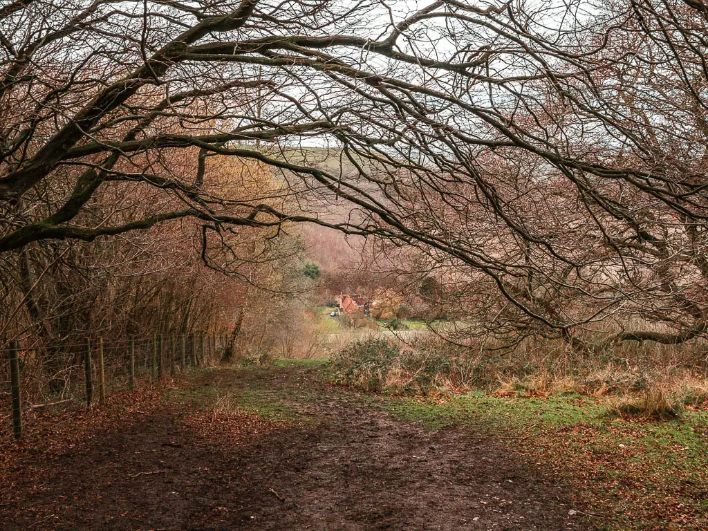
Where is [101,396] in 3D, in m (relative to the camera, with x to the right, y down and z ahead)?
(-3.78, 1.96, 8.67)

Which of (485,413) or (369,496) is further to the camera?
(485,413)

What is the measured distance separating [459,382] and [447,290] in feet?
5.87

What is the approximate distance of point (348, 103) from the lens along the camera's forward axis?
4715 mm

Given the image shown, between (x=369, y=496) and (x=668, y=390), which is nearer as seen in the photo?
(x=369, y=496)

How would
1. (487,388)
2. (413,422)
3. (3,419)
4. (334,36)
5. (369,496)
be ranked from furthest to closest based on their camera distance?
(487,388) → (413,422) → (3,419) → (369,496) → (334,36)

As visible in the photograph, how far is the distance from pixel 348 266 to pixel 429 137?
990 cm

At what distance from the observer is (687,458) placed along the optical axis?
5945 millimetres

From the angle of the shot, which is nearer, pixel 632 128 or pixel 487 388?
pixel 632 128

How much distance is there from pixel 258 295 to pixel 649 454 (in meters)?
13.2

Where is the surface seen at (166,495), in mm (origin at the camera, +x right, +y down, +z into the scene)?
(-1638, 2013, 5078)

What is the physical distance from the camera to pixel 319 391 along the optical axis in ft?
39.2

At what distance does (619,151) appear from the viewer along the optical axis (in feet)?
19.5

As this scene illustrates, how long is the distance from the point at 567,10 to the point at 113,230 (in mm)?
4390

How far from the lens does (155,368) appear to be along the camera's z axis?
38.1 feet

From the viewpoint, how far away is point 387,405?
10.0 m

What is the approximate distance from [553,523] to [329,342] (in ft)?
57.9

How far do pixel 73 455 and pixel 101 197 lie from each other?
4.19 meters

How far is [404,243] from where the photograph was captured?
640cm

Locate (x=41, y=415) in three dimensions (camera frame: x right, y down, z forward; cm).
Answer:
(-412, 197, 764)

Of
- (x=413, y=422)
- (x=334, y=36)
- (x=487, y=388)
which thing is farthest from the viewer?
(x=487, y=388)

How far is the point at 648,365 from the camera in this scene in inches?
413

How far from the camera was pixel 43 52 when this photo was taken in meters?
5.50
